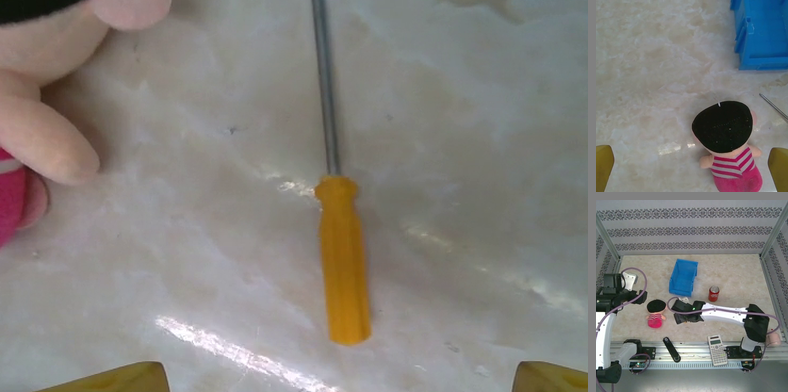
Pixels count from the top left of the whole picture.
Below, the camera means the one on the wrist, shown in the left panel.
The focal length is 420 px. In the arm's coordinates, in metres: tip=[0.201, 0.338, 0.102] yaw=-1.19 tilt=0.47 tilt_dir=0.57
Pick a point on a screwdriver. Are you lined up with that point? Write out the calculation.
Screwdriver: pixel (344, 258)
Where the gripper would land: (357, 313)
Gap right in the image: about -0.005 m
Gap up in the image: about 0.022 m
Image right, in the arm's axes = (cos(yaw), sin(yaw)) = (cos(-1.19), sin(-1.19)) = (0.372, -0.928)
Image up, in the arm's axes = (-sin(yaw), cos(yaw)) = (0.928, 0.372)
Move = gap right * image right + gap up * image up = -0.005 * (0.372, -0.928) + 0.022 * (0.928, 0.372) = (0.019, 0.013) m
Target = tip + move = (0.201, 0.338) + (0.019, 0.013) = (0.220, 0.351) m
Length of the move = sqrt(0.019^2 + 0.013^2) = 0.023 m
Lined up (within 0.02 m)? 0.023 >= 0.02, so no
